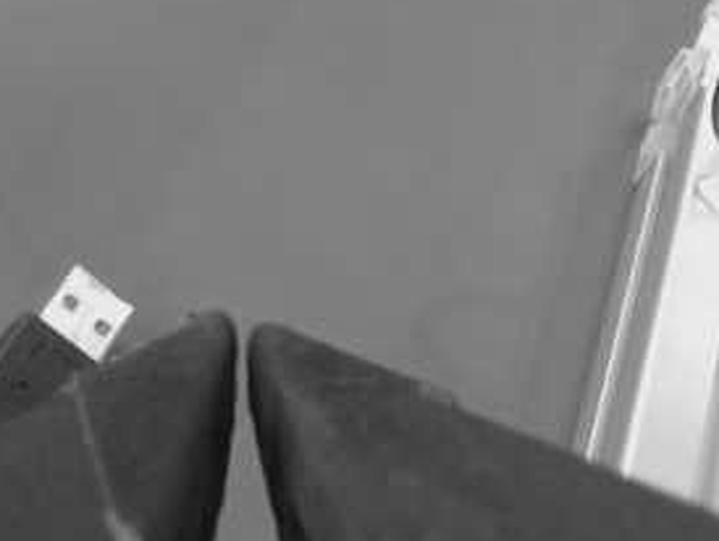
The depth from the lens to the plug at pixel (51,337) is 24.6 cm.
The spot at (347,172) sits 29.4 cm from the camera.
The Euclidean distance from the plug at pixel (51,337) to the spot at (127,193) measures 4.0 cm.
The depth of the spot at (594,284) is 29.4 cm.
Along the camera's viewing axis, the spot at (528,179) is 30.5 cm out.
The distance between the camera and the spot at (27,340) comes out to 24.4 cm.
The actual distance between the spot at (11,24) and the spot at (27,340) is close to 7.3 cm.
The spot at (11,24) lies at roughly 29.3 cm from the camera.
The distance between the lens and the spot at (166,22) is 30.4 cm.
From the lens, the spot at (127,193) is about 27.7 cm away.
